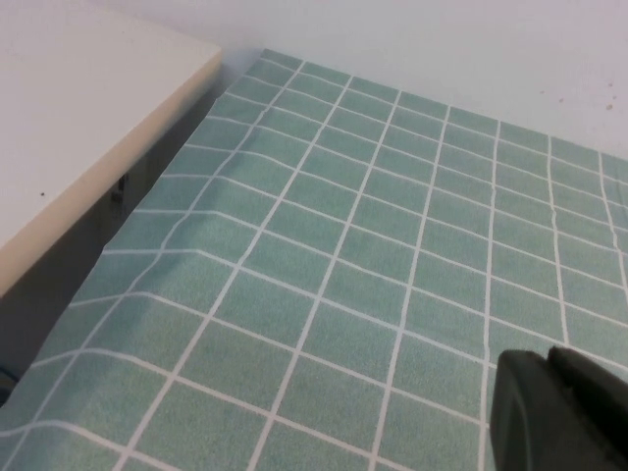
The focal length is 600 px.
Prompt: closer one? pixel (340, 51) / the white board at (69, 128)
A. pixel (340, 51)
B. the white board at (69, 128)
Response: B

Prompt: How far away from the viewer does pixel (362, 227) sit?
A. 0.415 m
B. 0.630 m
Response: A

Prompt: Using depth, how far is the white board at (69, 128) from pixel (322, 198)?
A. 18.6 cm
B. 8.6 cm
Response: A

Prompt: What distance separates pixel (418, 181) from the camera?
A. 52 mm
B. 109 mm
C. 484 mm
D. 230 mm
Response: C

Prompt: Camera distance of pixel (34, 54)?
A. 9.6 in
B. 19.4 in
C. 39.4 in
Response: B

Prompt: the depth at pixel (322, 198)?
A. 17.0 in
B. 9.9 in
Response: A

